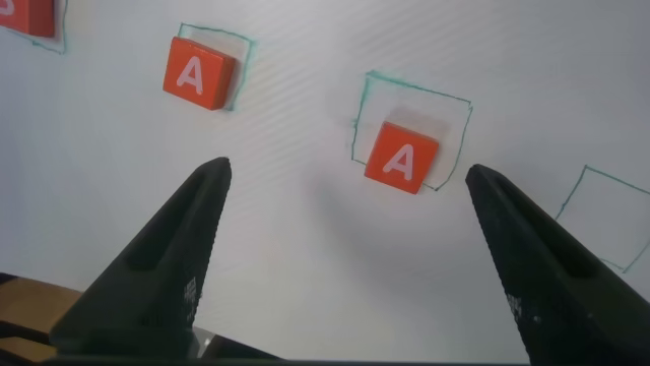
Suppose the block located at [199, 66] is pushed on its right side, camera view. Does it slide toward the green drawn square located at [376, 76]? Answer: no
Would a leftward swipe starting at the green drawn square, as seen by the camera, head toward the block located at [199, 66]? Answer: yes
